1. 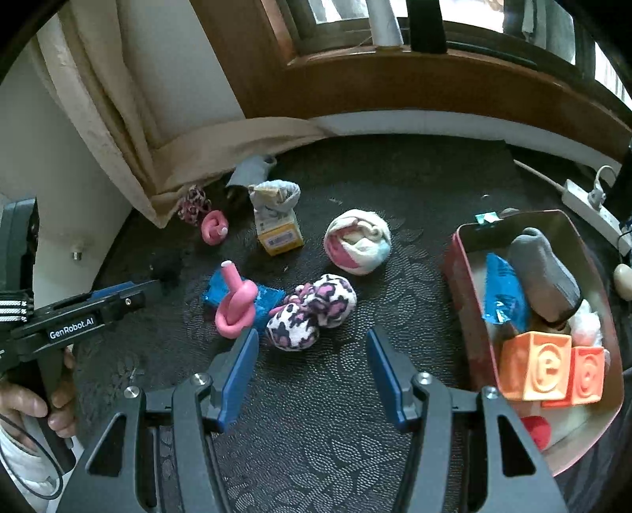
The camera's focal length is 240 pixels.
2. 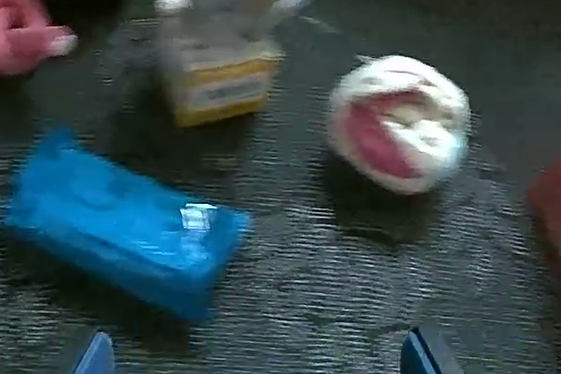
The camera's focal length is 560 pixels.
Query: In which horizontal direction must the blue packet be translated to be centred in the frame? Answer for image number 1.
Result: left
